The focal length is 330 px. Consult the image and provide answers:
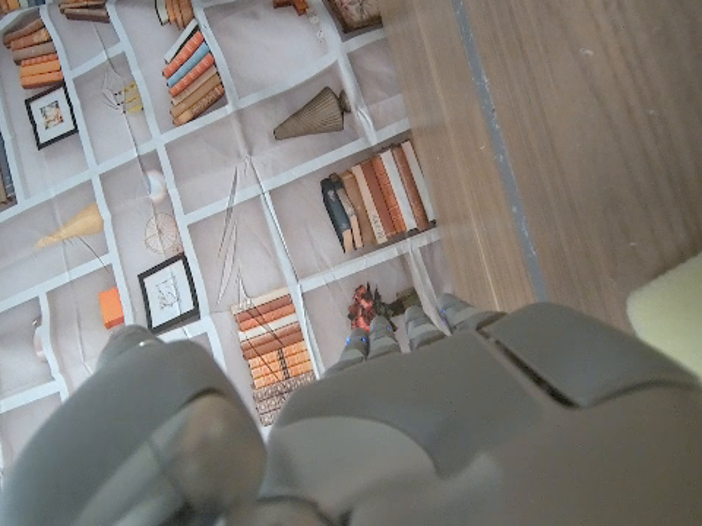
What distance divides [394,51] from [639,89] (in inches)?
17.88

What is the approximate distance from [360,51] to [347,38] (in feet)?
0.10

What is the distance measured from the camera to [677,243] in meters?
0.13

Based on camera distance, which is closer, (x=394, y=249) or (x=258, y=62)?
(x=394, y=249)

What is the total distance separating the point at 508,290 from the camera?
0.30 metres

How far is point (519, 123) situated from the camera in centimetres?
21.9

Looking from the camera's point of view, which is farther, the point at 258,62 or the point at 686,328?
the point at 258,62

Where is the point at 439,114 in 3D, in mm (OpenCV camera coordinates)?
(98, -152, 374)

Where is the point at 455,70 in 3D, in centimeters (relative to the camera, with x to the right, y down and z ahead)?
(9.2, -15.7, 29.9)

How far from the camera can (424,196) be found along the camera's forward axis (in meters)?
0.52

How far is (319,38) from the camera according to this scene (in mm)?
560

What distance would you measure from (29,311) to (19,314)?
2.2cm

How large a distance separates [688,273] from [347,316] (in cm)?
42.4

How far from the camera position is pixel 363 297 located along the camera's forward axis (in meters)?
0.51

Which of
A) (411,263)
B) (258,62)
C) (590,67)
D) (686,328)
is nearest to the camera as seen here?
(686,328)

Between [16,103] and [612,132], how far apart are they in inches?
37.43

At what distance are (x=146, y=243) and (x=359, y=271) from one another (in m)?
0.38

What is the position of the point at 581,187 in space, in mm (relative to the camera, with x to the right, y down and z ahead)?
(119, -36, 177)

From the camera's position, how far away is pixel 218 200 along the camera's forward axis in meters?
0.56

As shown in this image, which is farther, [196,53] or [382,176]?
[196,53]

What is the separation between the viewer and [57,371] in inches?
21.60

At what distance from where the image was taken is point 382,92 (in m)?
0.54

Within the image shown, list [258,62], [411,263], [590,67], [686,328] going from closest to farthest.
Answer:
[686,328] → [590,67] → [411,263] → [258,62]
